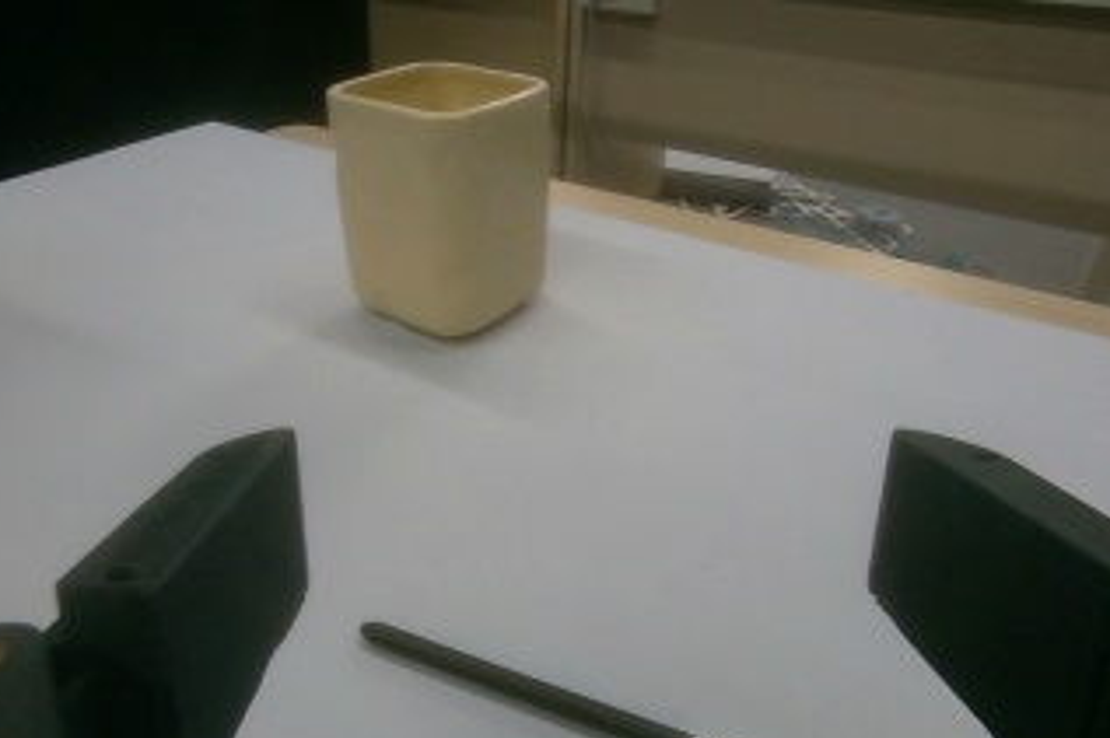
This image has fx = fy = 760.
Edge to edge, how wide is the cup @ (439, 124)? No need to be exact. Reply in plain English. From the image, the width of the cup @ (439, 124) is estimated at 10 cm.
